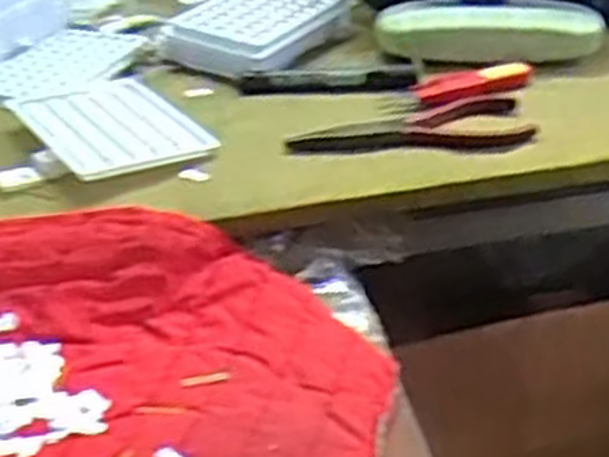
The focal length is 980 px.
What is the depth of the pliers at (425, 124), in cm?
62.4
